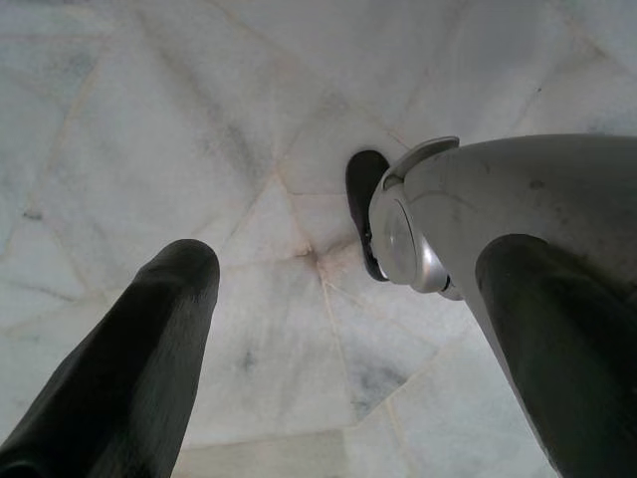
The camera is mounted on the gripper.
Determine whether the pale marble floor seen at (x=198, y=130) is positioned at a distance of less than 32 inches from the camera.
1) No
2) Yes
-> 2
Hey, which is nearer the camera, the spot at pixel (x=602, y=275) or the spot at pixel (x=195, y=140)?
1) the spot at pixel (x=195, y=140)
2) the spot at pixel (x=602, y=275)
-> 2
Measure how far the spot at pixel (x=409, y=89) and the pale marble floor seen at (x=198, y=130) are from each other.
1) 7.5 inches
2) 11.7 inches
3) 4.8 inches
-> 2
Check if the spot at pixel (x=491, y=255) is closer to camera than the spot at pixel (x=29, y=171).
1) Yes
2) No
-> 1
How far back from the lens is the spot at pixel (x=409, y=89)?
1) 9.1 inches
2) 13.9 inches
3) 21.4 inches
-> 3
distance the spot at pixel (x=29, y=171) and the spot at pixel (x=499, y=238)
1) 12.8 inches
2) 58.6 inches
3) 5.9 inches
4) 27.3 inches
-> 4
